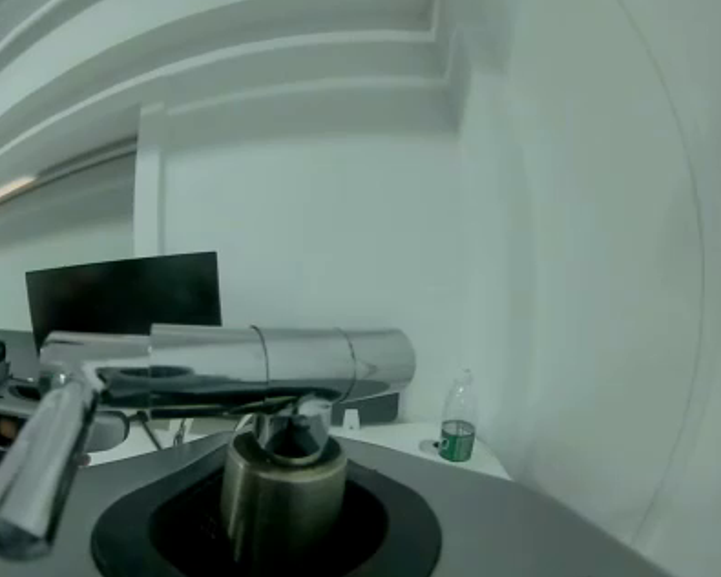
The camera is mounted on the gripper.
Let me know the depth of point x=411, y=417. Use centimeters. 75.0 cm.
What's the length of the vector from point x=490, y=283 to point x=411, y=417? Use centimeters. 40.5 cm.
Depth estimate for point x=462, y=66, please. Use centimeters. 67.9 cm.
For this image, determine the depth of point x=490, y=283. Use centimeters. 71.0 cm.
